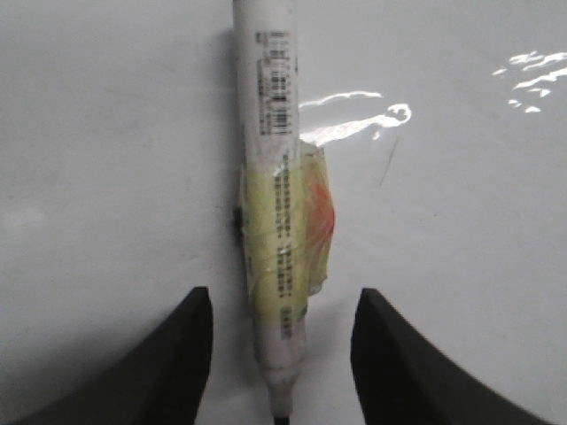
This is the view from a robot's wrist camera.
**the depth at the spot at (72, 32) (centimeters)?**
12.9

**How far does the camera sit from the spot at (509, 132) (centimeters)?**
15.3

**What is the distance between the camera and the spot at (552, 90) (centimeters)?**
15.2

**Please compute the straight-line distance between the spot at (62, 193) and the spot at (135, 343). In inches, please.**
2.1

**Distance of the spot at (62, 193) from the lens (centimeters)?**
13.5

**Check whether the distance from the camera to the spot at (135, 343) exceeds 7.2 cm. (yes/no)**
yes

